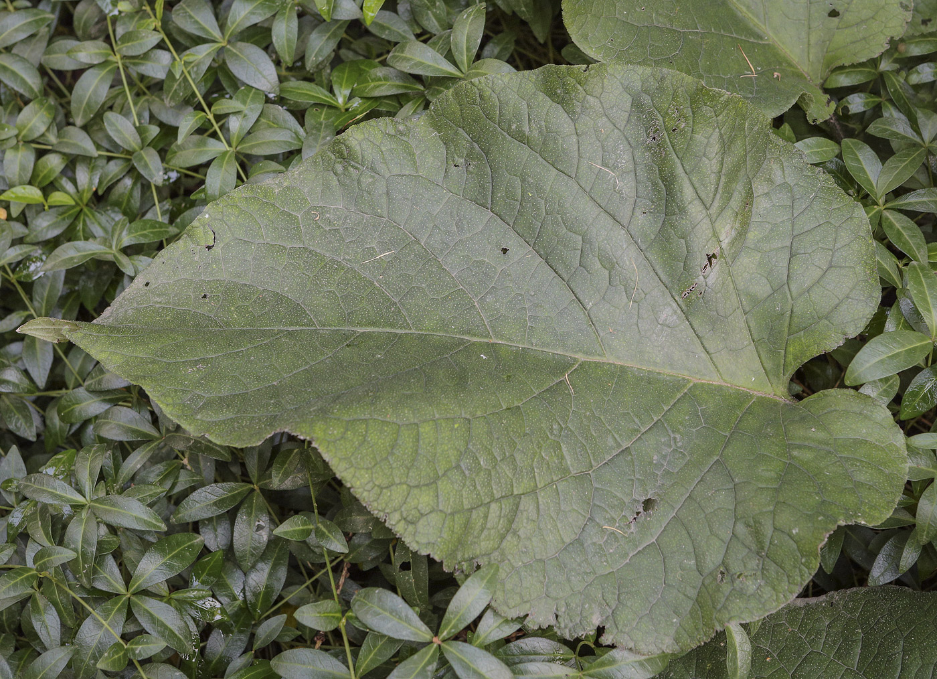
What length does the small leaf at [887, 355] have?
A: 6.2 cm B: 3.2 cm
B: 3.2 cm
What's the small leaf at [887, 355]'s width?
1.4 cm.
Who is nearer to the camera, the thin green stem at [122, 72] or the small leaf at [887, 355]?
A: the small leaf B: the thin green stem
A: the small leaf
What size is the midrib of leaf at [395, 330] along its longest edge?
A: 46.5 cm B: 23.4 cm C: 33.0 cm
B: 23.4 cm
